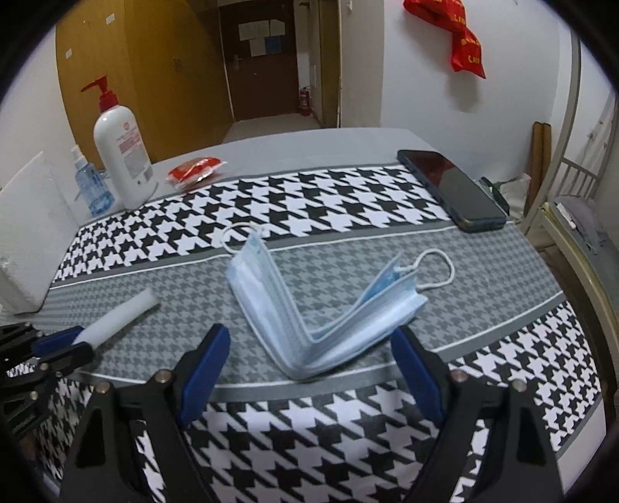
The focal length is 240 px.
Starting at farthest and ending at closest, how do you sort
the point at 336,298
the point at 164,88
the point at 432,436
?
the point at 164,88 → the point at 336,298 → the point at 432,436

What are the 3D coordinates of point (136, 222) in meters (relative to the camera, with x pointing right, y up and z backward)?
(-0.217, 0.051, -0.235)

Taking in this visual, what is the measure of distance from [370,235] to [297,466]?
17.6cm

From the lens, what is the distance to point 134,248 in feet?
0.669

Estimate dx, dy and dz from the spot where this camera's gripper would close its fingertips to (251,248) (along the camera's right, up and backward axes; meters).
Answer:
(-0.038, 0.046, -0.019)

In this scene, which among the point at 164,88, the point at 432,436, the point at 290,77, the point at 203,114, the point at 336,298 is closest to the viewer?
the point at 432,436

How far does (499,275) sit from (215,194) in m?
0.307

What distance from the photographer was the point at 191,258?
0.188 meters

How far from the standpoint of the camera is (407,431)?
0.096 metres

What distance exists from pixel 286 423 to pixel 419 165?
11.79 inches

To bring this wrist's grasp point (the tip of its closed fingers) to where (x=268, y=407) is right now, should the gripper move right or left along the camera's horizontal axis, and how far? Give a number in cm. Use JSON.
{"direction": "left", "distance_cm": 2.4}

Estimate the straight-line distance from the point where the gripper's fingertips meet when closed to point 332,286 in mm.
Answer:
42

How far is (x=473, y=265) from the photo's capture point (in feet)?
0.548

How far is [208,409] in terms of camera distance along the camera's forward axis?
0.109 meters

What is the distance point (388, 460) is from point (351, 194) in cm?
22.9

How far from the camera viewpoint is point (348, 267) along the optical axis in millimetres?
173

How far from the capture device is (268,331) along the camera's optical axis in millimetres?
122

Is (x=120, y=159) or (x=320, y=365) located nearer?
(x=320, y=365)

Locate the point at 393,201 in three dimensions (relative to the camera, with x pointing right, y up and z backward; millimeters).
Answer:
(85, 63, -226)

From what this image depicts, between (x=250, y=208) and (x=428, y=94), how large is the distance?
4.151 feet

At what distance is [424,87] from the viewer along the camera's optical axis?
86.5 cm

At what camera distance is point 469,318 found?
0.137 m

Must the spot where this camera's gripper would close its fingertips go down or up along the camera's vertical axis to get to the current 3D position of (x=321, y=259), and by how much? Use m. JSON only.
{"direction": "up", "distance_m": 0.039}

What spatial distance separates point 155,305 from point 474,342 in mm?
237

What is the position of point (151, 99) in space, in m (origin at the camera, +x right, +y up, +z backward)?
(-0.949, 0.982, -0.920)

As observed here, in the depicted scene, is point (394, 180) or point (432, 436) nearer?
point (432, 436)

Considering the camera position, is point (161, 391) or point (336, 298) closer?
point (161, 391)
